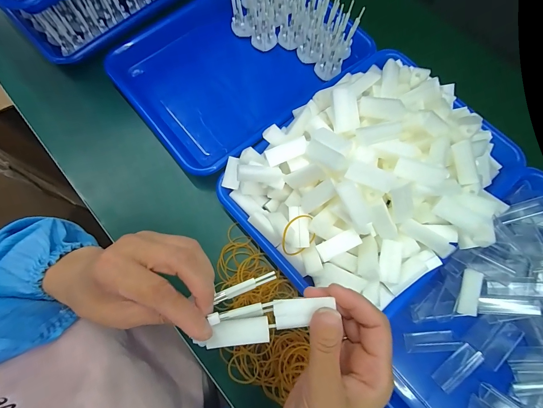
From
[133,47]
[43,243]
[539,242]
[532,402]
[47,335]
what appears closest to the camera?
[47,335]

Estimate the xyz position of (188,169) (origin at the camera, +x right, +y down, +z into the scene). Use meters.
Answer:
(-0.104, -0.043, 0.348)

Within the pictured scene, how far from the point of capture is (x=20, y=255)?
0.790ft

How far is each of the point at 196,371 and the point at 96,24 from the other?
504mm

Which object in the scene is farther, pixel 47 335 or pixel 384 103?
pixel 384 103

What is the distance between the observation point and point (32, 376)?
0.191m

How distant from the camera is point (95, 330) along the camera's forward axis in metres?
0.245

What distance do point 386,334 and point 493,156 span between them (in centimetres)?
30.7

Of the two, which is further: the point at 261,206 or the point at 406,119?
the point at 261,206

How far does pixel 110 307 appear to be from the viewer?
0.658 feet

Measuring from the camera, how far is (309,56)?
0.419m

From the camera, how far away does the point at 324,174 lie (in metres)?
0.285

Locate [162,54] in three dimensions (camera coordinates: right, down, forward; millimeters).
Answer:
(-168, -230, 427)

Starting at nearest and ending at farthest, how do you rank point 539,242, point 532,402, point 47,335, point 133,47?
point 47,335, point 532,402, point 539,242, point 133,47

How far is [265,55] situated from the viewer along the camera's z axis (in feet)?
1.426

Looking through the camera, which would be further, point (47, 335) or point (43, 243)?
point (43, 243)

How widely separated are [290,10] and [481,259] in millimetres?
436

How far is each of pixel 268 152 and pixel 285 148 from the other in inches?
0.75

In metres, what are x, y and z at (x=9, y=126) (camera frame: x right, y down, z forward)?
(-0.620, -0.182, 0.656)

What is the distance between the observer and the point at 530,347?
0.952ft

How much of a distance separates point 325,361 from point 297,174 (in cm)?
17.8

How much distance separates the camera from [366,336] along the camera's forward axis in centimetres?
19.8

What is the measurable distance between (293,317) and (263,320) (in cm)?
2.3
